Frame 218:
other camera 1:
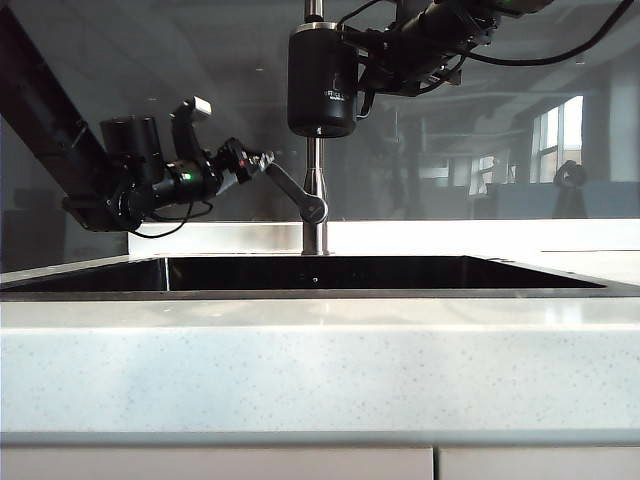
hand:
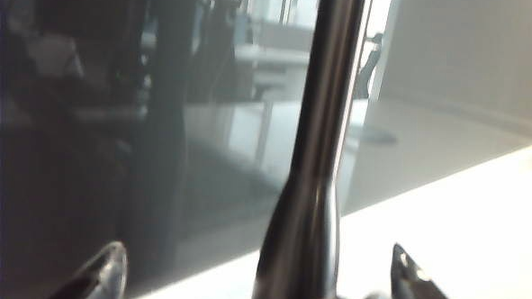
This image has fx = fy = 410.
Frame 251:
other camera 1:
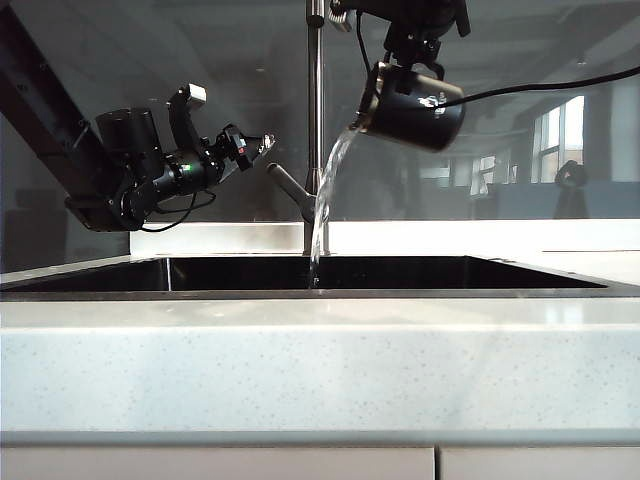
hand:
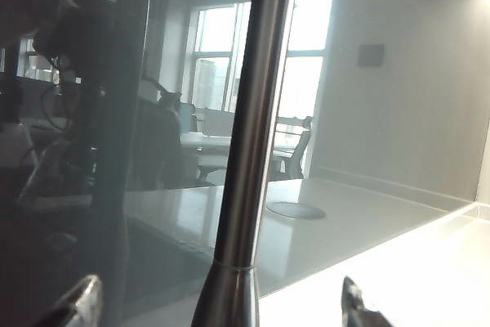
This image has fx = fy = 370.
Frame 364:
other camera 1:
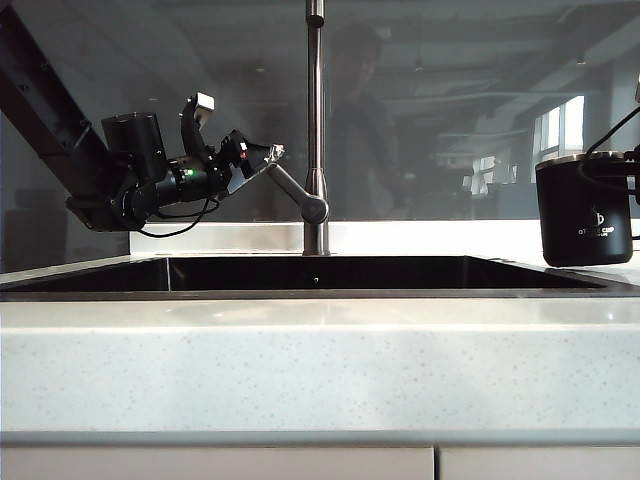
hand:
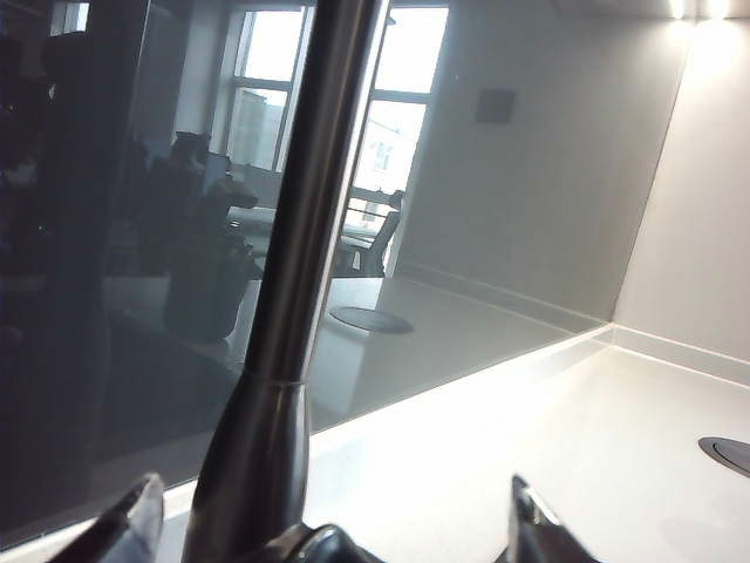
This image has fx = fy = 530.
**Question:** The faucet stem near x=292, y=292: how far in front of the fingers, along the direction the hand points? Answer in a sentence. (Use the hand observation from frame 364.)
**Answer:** The approach-axis offset between the TCP and the faucet stem near x=292, y=292 is 9.5 centimetres.

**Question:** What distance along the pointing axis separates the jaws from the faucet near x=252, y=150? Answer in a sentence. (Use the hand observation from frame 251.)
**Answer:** Projected onto the approach axis, the distance from the fingertips to the faucet near x=252, y=150 comes to 10.7 centimetres.

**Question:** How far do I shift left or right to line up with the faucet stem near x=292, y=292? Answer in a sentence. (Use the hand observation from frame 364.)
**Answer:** Laterally, the faucet stem near x=292, y=292 lies away from the gripper tips by 2.4 centimetres to the left.

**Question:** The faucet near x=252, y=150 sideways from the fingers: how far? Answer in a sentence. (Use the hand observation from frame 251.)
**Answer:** The off-center distance of the faucet near x=252, y=150 from the gripper centerline is 0.7 centimetres to the right.

